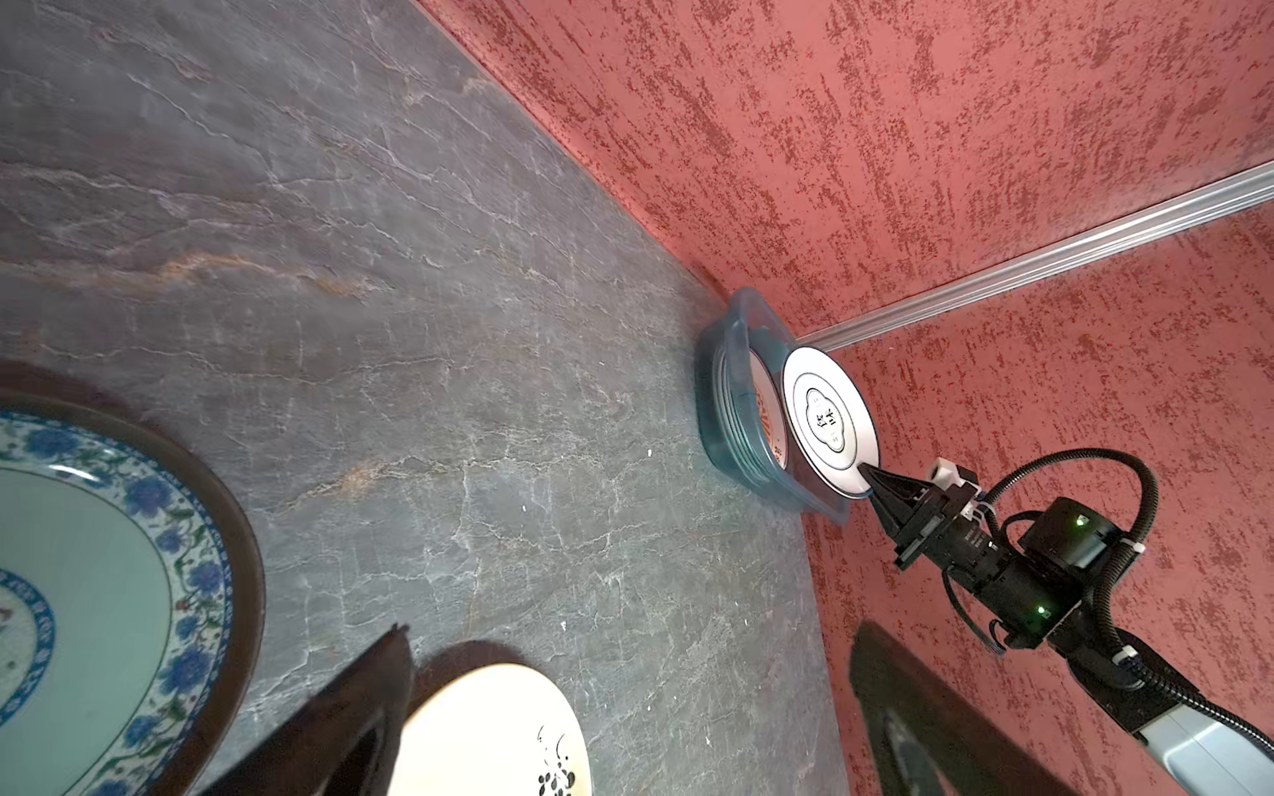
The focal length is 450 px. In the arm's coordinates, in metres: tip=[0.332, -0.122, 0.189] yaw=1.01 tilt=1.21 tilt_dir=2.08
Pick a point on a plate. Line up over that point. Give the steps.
Plate: pixel (130, 562)
Where the gripper would land: (289, 660)
Error right in the image: about -0.061 m
Error up in the image: about 0.029 m
Image right, in the arm's axes = (cos(yaw), sin(yaw)) = (cos(1.01), sin(1.01)) = (0.532, 0.847)
Image up, in the arm's axes = (-sin(yaw), cos(yaw)) = (-0.847, 0.532)
Move = error right * image right + error up * image up = -0.061 * (0.532, 0.847) + 0.029 * (-0.847, 0.532) = (-0.057, -0.036) m
Goal = tip + move = (0.332, -0.122) + (-0.057, -0.036) = (0.275, -0.158) m
Distance to move = sqrt((-0.057)^2 + (-0.036)^2) = 0.067 m
Lined up to begin with (within 0.02 m)? 0.067 >= 0.02, so no
